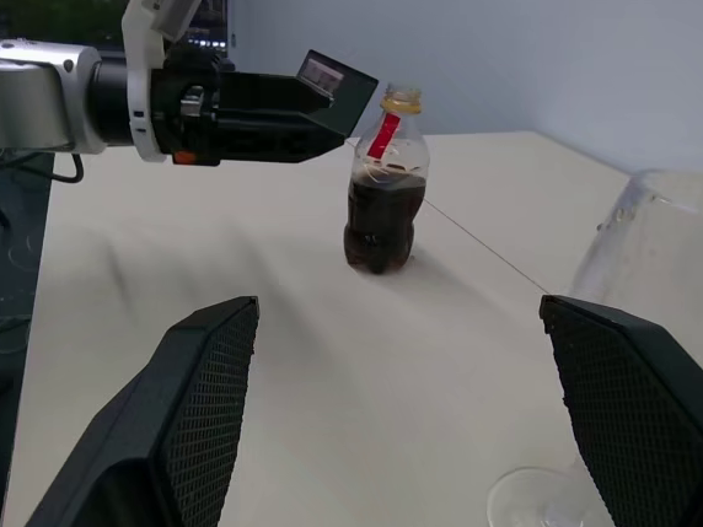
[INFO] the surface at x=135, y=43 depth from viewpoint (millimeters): 238
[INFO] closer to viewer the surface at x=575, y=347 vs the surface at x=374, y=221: surface at x=575, y=347
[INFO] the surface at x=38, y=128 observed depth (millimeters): 257
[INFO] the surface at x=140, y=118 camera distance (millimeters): 255
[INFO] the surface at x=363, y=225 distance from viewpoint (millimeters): 388
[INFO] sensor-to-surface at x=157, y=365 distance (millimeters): 69
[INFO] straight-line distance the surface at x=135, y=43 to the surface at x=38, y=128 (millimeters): 74
